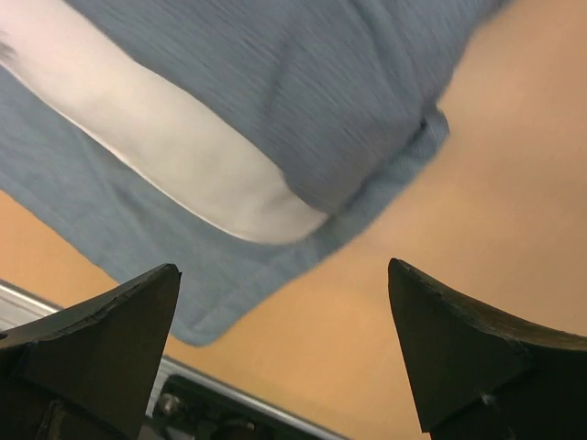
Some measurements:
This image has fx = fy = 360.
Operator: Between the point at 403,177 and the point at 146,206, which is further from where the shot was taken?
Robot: point at 146,206
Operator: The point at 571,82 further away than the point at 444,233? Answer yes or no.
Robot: No
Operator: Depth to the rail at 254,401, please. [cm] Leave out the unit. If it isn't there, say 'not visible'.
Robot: 37.4
